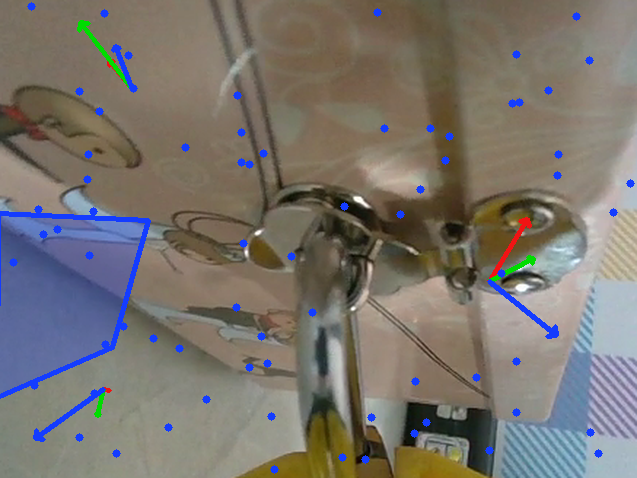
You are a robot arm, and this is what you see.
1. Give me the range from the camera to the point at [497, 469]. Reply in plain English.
Its depth is about 61.9 cm.
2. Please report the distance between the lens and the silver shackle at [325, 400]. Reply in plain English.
Maybe 6.3 cm.
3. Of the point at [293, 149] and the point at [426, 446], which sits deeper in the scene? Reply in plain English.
The more distant is the point at [426, 446].
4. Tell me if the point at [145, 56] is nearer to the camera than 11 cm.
Yes
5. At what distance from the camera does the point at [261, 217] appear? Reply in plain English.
7.3 cm, roughly.
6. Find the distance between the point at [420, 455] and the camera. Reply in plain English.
Roughly 8.5 cm.
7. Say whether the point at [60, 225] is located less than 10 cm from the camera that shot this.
Yes
